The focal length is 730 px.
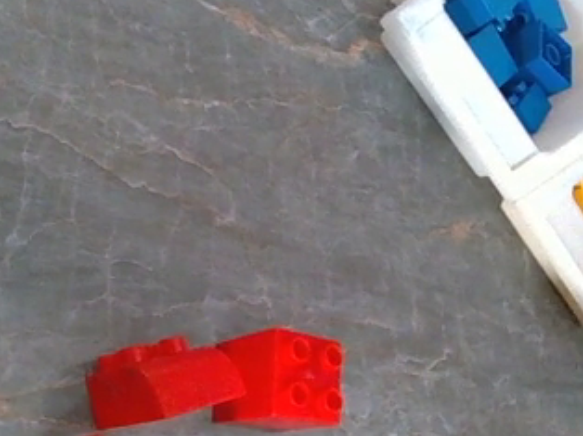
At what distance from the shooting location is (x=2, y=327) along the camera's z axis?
23.3 centimetres

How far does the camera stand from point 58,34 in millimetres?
282

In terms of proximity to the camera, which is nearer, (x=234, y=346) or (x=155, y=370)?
(x=155, y=370)

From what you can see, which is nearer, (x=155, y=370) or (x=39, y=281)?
(x=155, y=370)

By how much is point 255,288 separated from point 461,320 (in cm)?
13.6

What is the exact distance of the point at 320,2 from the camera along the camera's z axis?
391 mm

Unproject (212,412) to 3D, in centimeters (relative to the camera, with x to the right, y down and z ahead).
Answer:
(-3.0, 7.5, 27.5)

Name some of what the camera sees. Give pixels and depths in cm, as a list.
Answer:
- square four-stud red brick (286, 377): 25.5 cm

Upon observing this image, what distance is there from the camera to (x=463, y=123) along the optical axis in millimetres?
387

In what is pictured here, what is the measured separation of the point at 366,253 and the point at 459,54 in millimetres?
113

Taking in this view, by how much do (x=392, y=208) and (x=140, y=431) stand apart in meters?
0.183

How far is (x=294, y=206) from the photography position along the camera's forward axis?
1.101 feet

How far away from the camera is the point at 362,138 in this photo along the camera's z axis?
381 millimetres

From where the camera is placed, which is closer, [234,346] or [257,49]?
[234,346]

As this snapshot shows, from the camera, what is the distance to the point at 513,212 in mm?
430

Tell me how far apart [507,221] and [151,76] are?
0.787 feet

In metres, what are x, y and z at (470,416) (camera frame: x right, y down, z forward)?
(0.091, 0.101, 0.372)

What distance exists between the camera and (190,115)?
1.024 ft
